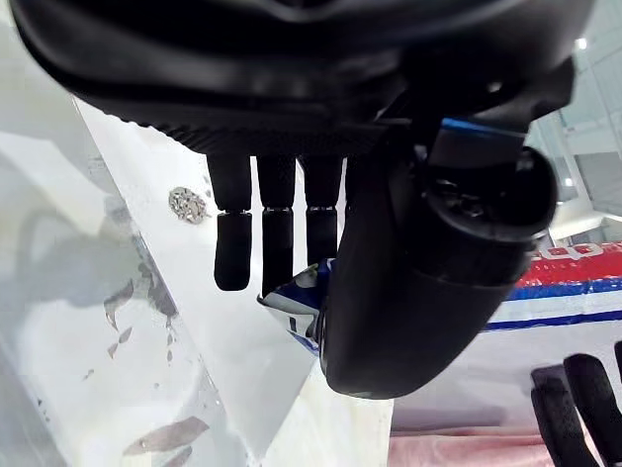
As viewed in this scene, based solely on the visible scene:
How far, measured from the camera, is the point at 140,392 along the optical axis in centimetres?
16.5

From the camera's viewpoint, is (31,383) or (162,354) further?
(162,354)

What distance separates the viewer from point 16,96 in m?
0.167

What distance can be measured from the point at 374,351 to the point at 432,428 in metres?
0.693

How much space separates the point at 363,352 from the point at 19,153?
198 mm

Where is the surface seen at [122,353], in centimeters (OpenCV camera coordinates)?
(-10.4, 6.6, 16.5)

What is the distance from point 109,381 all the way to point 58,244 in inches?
3.00

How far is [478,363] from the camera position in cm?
54.9

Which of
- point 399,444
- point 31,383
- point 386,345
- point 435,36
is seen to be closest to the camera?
point 435,36

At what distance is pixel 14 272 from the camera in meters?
0.141

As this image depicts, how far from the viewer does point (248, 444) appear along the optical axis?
0.210 metres

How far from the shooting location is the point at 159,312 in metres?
0.194

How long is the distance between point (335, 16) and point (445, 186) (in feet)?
0.103

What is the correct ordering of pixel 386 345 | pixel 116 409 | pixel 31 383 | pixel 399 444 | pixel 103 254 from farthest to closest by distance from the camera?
pixel 399 444 → pixel 103 254 → pixel 116 409 → pixel 31 383 → pixel 386 345

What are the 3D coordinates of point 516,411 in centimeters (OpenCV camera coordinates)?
(39.5, 34.1, 54.1)

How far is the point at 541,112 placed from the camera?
0.165 feet

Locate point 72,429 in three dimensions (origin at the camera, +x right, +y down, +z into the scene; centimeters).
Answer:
(-10.8, 8.9, 13.4)

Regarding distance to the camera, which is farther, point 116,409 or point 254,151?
point 116,409

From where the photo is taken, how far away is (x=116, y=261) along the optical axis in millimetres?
183

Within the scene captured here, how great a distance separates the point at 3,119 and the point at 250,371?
0.255m

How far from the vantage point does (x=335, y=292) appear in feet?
0.249

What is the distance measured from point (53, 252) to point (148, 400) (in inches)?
3.68

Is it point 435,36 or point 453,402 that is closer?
point 435,36
